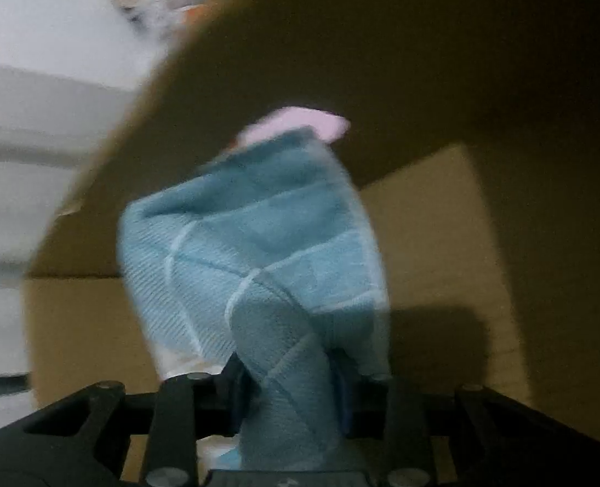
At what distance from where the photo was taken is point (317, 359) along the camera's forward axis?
0.367 feet

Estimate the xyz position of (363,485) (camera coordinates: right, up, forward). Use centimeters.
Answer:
(1.0, -3.8, 5.5)

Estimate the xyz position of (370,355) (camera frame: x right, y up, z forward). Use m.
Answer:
(0.023, -0.035, 0.126)

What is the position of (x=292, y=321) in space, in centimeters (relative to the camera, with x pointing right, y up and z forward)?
(-0.2, -2.2, 11.3)

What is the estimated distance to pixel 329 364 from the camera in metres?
0.114

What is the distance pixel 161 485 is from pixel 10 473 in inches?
1.07

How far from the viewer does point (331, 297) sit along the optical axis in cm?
13.0

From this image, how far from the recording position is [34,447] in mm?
54

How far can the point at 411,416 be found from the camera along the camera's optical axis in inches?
3.04

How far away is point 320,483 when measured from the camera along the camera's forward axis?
5.6cm

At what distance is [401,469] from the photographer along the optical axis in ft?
0.195

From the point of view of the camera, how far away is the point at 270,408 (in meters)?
0.111

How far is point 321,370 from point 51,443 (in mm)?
76

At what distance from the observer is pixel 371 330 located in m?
0.127
